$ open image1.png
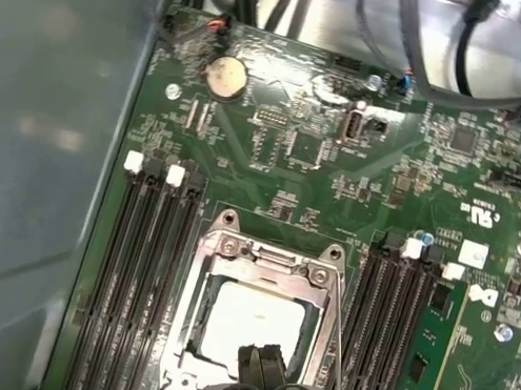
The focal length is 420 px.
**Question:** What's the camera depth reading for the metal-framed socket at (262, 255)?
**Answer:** 8.0 inches

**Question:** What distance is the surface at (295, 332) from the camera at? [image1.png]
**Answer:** 7.9 inches

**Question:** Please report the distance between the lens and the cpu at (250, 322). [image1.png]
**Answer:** 7.9 inches

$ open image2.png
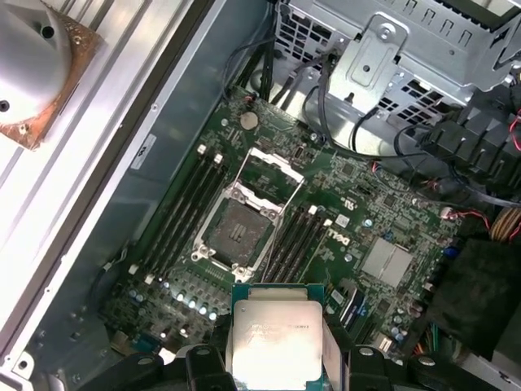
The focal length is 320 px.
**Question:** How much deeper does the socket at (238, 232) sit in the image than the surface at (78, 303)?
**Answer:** 2.8 inches

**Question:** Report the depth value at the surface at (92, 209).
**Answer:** 8.2 inches

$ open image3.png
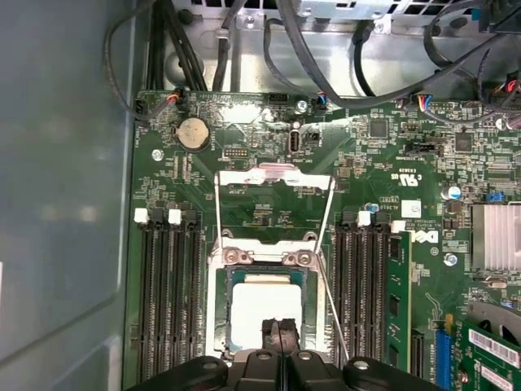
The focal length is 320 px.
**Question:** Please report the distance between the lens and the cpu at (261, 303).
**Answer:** 7.9 inches

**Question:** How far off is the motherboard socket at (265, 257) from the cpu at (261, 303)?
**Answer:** 1.1 inches

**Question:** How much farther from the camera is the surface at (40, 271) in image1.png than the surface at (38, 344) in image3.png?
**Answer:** 1.4 inches

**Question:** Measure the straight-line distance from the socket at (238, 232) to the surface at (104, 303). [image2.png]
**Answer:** 6.5 inches

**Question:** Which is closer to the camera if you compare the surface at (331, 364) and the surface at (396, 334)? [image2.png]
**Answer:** the surface at (331, 364)

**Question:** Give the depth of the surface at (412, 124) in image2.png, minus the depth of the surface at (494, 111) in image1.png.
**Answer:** 6.1 inches

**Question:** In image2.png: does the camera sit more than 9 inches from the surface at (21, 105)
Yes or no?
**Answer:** yes

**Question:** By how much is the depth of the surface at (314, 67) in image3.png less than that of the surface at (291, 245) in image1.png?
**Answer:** 1.7 inches

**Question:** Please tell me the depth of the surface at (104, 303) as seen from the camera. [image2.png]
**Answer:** 13.7 inches

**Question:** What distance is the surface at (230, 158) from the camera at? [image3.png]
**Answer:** 8.4 inches

